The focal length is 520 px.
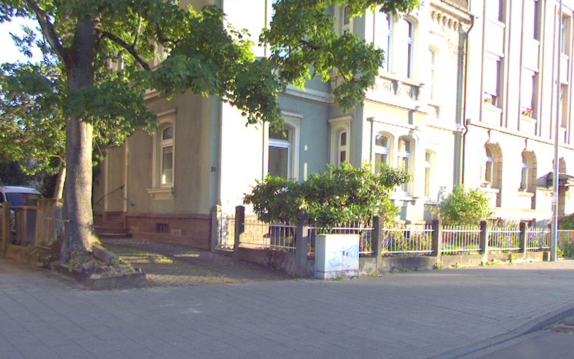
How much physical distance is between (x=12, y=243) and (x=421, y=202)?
12.9 metres

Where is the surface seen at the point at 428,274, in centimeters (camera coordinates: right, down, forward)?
(340, 224, 1286)

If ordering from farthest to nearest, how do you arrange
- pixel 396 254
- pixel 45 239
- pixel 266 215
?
pixel 396 254
pixel 266 215
pixel 45 239

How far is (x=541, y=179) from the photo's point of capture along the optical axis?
27495mm

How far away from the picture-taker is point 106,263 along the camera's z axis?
29.4 ft

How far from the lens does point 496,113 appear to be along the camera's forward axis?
24.8 m

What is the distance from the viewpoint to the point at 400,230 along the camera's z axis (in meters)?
15.3

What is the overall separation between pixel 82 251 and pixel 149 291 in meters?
1.87

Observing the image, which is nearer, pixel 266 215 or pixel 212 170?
pixel 266 215

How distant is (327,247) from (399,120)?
7.45 m

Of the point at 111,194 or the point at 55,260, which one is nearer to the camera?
the point at 55,260

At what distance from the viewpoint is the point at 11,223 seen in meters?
14.9

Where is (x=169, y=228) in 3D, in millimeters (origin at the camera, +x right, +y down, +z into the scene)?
(-3623, 1449, 15875)

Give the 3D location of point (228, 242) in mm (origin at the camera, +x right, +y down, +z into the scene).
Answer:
(-1586, 1618, 13875)

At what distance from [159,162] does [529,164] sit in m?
19.6

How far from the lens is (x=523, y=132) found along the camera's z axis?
25933 millimetres

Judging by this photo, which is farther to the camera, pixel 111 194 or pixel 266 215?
pixel 111 194

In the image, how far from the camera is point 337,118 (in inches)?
673

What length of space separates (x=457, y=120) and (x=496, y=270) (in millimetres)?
9501

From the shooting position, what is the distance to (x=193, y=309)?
7.37m

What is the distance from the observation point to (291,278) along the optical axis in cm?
1108

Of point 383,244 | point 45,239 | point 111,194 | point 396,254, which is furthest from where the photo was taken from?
point 111,194

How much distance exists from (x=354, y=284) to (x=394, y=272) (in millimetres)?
2631
